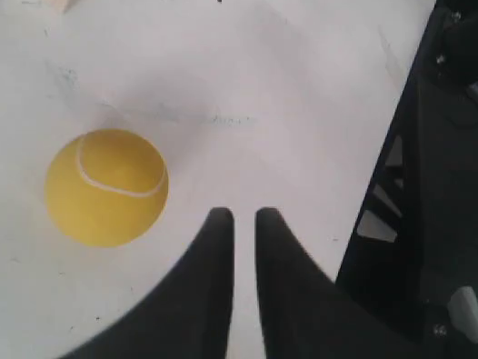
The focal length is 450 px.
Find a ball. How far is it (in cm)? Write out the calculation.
Pixel: (107, 182)
Edges: (44, 188), (167, 188)
Span in pixels = 167 − 44 = 123 px
True span ≈ 5.5 cm
Depth = focal length × true span / span in pixels = 450 × 5.5 / 123 = 20.1 cm
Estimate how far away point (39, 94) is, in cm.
25.0
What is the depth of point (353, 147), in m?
0.356
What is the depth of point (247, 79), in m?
0.326
